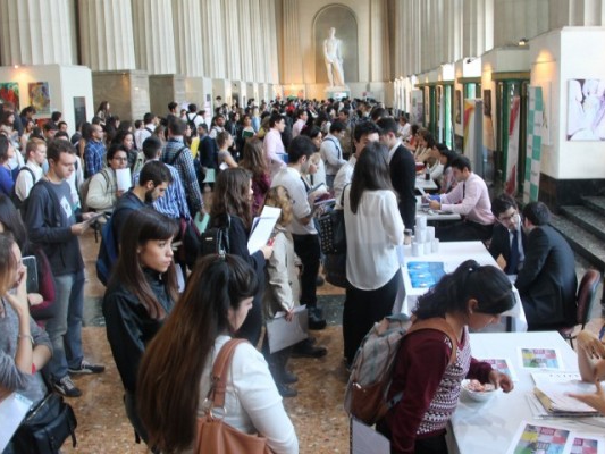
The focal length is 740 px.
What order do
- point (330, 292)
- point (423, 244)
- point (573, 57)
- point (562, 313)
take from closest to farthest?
point (562, 313) → point (423, 244) → point (330, 292) → point (573, 57)

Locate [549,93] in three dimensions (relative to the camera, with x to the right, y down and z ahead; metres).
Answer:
(3.26, -1.76, 9.68)

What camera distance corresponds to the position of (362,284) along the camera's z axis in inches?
190

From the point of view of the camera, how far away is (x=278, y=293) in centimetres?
474

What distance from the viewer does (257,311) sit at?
366 cm

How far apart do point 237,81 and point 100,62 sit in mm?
14670

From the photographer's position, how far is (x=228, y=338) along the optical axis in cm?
219

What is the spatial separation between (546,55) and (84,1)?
11265 mm

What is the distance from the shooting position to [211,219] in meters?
4.49

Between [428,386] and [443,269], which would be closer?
[428,386]

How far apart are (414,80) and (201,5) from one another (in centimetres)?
894

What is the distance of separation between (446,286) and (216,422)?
3.25 ft

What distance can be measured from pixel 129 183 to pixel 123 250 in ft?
10.4

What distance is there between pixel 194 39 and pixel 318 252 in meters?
19.4

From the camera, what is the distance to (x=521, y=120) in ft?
38.2

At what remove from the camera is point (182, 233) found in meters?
5.36

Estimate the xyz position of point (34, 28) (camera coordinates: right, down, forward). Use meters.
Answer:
(-4.89, -3.62, 13.50)

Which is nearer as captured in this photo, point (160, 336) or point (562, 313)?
point (160, 336)

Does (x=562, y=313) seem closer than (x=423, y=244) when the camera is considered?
Yes

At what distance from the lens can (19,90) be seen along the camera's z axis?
1341 cm

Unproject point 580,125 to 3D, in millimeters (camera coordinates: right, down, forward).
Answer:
(3545, -1295, 9355)

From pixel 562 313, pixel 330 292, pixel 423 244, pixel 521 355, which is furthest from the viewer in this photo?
pixel 330 292

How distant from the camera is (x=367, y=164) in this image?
461 centimetres
